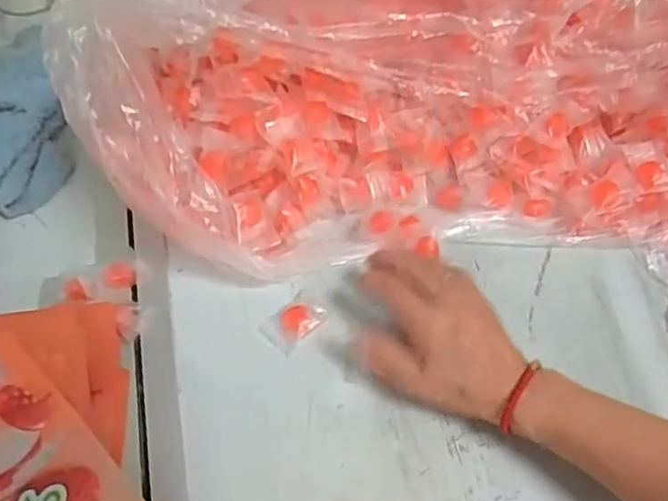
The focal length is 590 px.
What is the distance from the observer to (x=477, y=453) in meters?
0.392

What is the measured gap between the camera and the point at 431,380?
381 millimetres

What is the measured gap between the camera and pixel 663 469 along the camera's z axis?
0.299m

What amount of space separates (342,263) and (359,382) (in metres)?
0.104

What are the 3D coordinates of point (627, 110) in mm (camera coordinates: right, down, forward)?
(253, -120, 493)

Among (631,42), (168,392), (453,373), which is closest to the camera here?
(453,373)

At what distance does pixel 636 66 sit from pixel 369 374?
0.307 m

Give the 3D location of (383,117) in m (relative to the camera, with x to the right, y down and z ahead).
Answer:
(0.044, -0.110, 0.506)

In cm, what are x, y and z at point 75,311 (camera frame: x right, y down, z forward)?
(-18.8, 4.7, 45.6)

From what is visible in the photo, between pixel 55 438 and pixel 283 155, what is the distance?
9.97 inches

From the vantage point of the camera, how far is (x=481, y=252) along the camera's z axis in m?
0.480

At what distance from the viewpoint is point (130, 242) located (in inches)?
20.58

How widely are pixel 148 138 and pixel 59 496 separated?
23.5cm

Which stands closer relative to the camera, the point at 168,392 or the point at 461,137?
the point at 168,392

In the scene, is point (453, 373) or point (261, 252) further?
point (261, 252)

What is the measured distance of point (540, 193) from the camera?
1.613ft

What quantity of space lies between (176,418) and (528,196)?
331mm

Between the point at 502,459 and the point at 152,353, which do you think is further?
the point at 152,353

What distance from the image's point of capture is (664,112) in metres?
0.477

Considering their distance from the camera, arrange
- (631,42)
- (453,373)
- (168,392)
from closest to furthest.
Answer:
1. (453,373)
2. (168,392)
3. (631,42)

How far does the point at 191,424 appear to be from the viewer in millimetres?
425

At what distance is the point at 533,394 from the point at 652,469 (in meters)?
0.084

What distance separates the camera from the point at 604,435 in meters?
0.330
